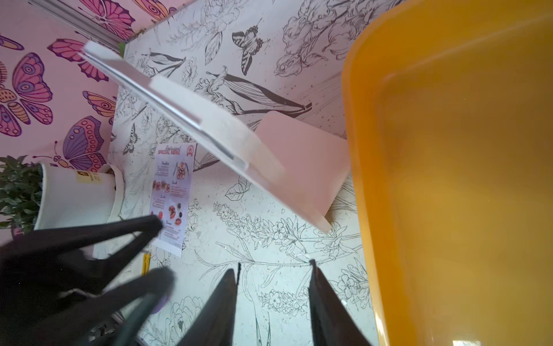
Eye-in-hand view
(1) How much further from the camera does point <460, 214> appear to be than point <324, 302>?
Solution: 10.7 cm.
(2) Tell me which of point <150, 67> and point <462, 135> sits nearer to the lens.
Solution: Point <462, 135>.
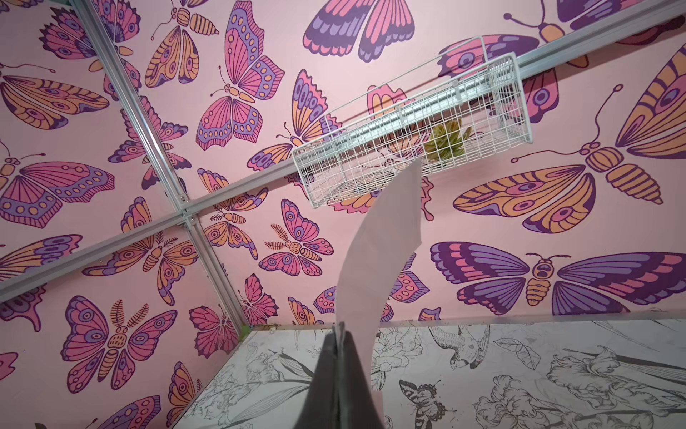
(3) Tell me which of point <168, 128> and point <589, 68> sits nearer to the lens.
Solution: Point <589, 68>.
